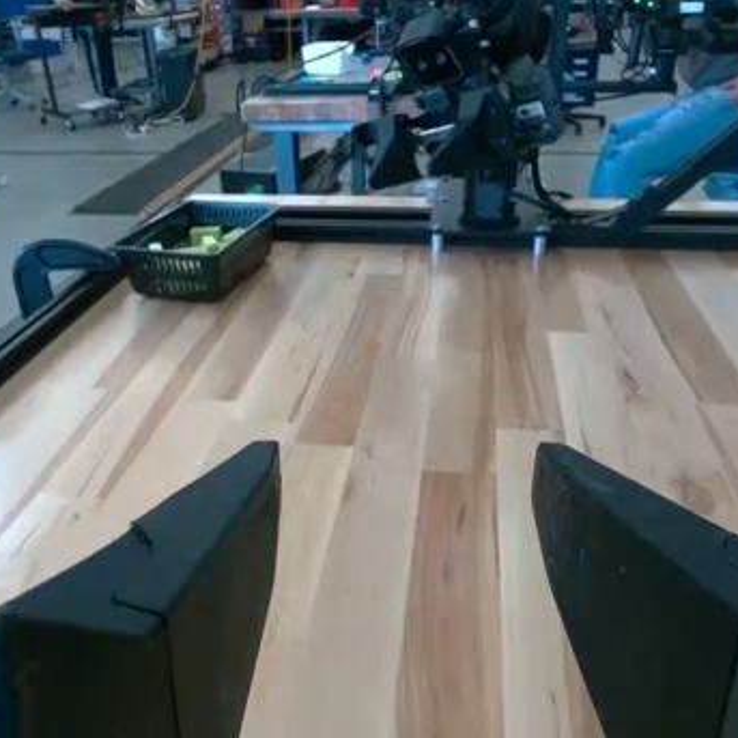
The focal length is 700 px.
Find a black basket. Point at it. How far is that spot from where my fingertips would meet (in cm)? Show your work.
Where the fingertips would meet: at (421, 479), depth ≈ 11.0 cm
Black basket: at (171, 274), depth ≈ 63.8 cm
Ahead = object depth - fingertip depth = 63.8 - 11.0 = 52.8 cm
Right of the fingertips ≈ -18.0 cm
Down from the fingertips ≈ -9.5 cm
Distance = √(ahead² + right² + down²) = √(52.8² + (-18.0)² + (-9.5)²) = 56.6 cm
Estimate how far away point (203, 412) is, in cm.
48.4
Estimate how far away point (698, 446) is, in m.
0.430
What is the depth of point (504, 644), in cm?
31.0
